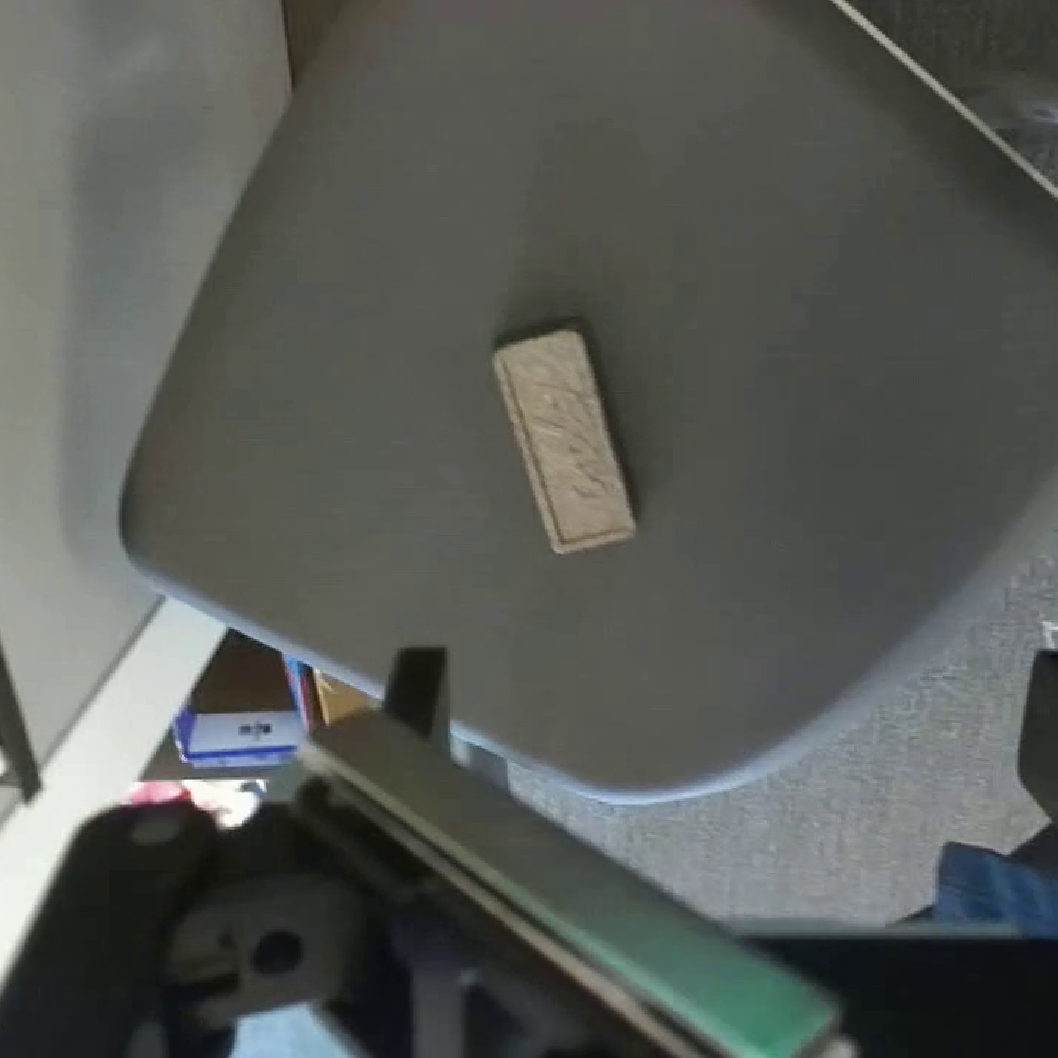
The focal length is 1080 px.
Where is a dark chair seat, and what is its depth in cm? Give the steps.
Location: (767, 294)
Edge pixels: (251, 178), (1025, 548)
Size in the image = √((1025 - 251)² + (548 - 178)²) = 858 px
Actual size ≈ 46.7 cm
Depth = focal length × actual size / size in the image = 1080 × 46.7 / 858 = 58.8 cm
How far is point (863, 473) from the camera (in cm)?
58.9
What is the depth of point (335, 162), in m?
0.560
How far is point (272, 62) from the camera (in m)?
1.201
